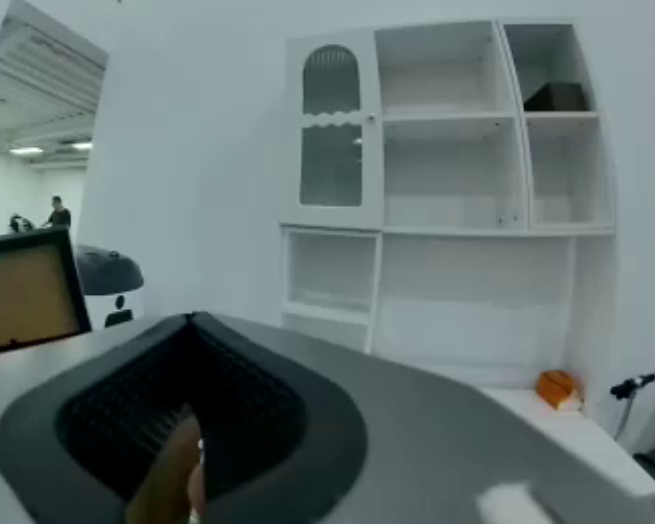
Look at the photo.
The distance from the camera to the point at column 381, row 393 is 7.3 centimetres.
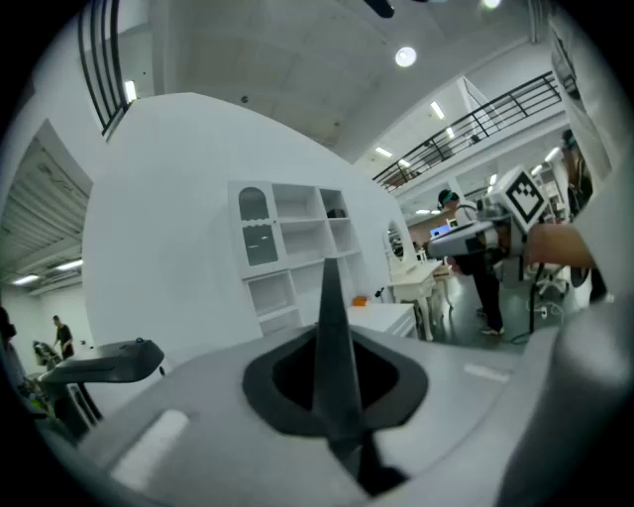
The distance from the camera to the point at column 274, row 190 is 111.5 centimetres.
